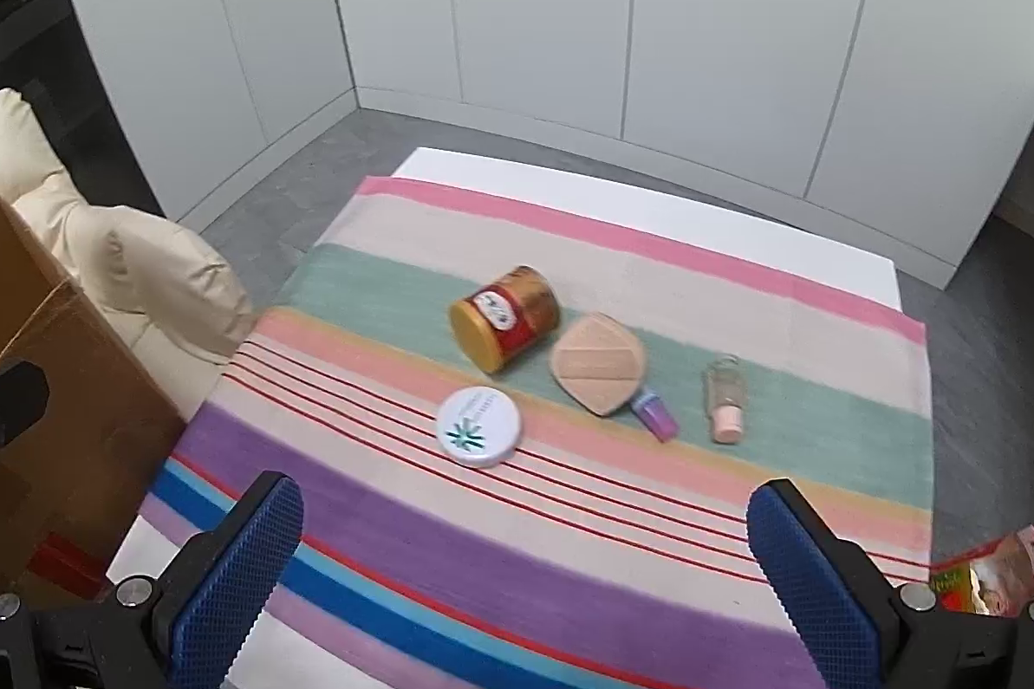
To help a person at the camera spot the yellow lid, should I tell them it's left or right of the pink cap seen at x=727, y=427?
Left.
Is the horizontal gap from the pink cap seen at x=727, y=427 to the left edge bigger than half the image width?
Yes.
